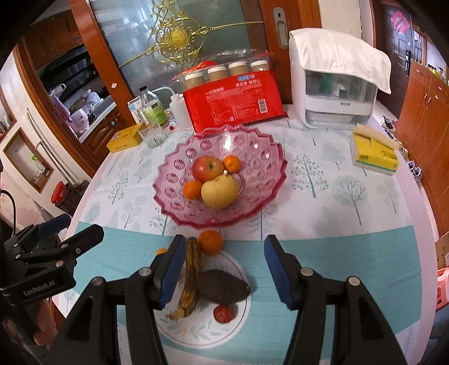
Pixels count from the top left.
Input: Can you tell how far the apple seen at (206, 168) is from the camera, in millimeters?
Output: 357 mm.
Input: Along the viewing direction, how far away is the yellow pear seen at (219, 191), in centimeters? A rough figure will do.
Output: 31 cm.
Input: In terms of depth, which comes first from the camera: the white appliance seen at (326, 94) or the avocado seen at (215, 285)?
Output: The avocado.
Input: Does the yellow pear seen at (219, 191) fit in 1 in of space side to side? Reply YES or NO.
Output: NO.
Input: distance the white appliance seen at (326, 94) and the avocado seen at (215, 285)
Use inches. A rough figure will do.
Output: 20 in.
